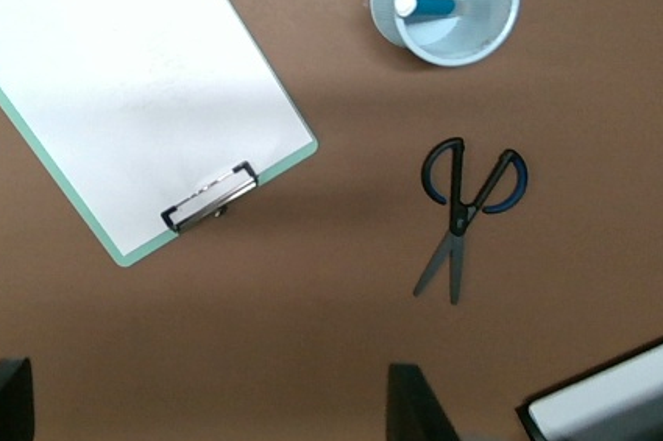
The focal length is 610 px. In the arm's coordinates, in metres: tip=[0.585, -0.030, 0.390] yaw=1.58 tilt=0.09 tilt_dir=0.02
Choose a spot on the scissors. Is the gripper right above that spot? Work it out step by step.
Scissors: at (460, 211)
Spot straight below the gripper: (238, 135)
Offset right in the image ≈ 0.206 m
Offset up in the image ≈ -0.073 m
Image right, in the arm's axes = (cos(yaw), sin(yaw)) = (cos(1.58), sin(1.58)) = (-0.009, 1.000)
Image up, in the arm's axes = (-sin(yaw), cos(yaw)) = (-1.000, -0.009)
Move = offset right · image right + offset up · image up = 0.206 · (-0.009, 1.000) + (-0.073) · (-1.000, -0.009) = (0.071, 0.207) m
New position = tip + move = (0.585, -0.030) + (0.071, 0.207) = (0.656, 0.177) m
Length of the move = √(0.071² + 0.207²) = 0.219 m
Lined up (within 0.02 m)? 0.219 ≥ 0.02, so no
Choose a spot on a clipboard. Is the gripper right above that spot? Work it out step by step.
Clipboard: at (89, 14)
Spot straight below the gripper: (238, 135)
Offset right in the image ≈ -0.126 m
Offset up in the image ≈ 0.108 m
Image right, in the arm's axes = (cos(yaw), sin(yaw)) = (cos(1.58), sin(1.58)) = (-0.009, 1.000)
Image up, in the arm's axes = (-sin(yaw), cos(yaw)) = (-1.000, -0.009)
Move = offset right · image right + offset up · image up = -0.126 · (-0.009, 1.000) + 0.108 · (-1.000, -0.009) = (-0.107, -0.127) m
New position = tip + move = (0.585, -0.030) + (-0.107, -0.127) = (0.478, -0.157) m
Length of the move = √((-0.107)² + (-0.127)²) = 0.166 m
Lined up (within 0.02 m)? 0.166 ≥ 0.02, so no
